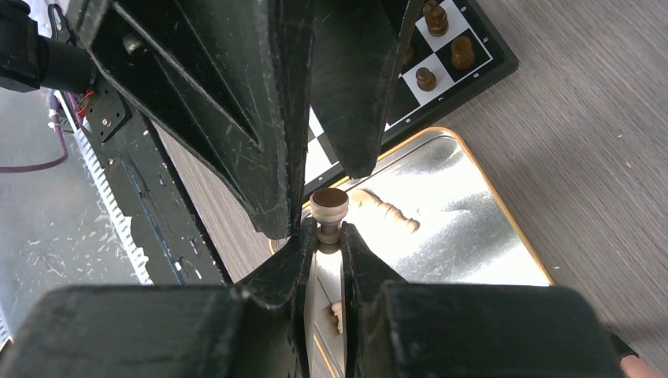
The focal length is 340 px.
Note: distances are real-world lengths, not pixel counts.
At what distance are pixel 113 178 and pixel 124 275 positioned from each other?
13.3 centimetres

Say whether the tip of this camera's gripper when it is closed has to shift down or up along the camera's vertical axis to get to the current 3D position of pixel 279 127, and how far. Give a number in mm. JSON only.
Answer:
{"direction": "up", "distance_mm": 33}

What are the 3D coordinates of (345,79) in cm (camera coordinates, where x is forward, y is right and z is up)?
(13.6, 0.4, 4.4)

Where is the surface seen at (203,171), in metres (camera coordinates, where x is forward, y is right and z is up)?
(0.406, -0.158, 0.023)

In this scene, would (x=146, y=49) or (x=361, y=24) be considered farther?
(x=361, y=24)

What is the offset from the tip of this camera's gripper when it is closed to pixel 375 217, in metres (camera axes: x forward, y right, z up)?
(0.168, 0.040, -0.009)

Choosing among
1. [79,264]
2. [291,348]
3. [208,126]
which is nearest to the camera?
[291,348]

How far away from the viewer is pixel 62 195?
0.51m

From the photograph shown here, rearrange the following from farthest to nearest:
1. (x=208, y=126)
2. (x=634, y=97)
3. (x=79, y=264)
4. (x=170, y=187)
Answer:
(x=79, y=264) → (x=170, y=187) → (x=634, y=97) → (x=208, y=126)

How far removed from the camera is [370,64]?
0.13 metres

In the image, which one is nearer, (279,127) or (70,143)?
(279,127)

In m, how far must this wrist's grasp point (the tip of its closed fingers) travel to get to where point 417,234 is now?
0.17

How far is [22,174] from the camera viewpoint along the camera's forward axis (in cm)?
55.3

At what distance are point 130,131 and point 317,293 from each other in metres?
0.33

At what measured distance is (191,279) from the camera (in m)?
0.42

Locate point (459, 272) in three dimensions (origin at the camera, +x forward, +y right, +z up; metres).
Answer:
(0.292, 0.106, -0.071)

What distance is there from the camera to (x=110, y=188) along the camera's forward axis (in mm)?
466

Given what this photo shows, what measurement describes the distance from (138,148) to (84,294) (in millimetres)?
483

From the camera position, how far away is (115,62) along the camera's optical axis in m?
0.09

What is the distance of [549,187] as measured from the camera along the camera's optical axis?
267 mm

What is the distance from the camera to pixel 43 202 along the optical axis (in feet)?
1.75

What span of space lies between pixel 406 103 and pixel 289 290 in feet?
0.82

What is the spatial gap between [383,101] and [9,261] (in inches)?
29.03

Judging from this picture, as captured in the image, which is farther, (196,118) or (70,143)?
(70,143)

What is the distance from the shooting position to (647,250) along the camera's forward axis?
0.24m

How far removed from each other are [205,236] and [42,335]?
40.3 centimetres

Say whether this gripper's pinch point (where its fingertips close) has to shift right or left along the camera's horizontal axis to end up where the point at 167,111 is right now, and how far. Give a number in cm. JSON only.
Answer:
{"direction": "left", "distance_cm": 4.8}
